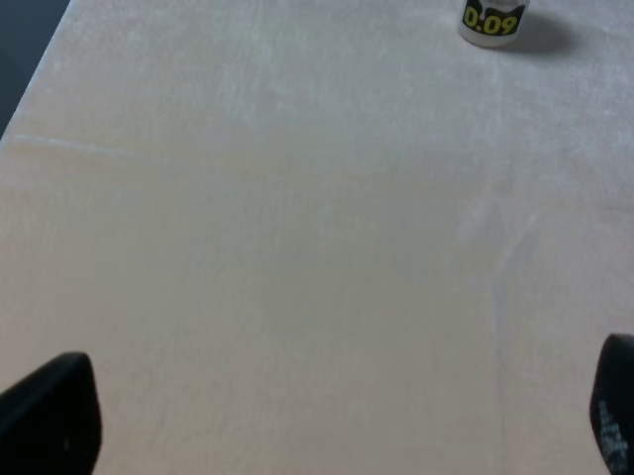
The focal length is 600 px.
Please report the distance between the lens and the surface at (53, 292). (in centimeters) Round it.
It's about 36 centimeters away.
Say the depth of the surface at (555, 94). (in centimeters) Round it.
Estimated at 47 centimeters.
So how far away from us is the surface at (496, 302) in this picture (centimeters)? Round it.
I'd say 36 centimeters.
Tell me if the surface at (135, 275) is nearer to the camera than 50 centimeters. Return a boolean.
True
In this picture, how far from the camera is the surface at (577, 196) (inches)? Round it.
It's 16 inches away.
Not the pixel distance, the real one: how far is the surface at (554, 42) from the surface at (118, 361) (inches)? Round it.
Somewhere around 17 inches.
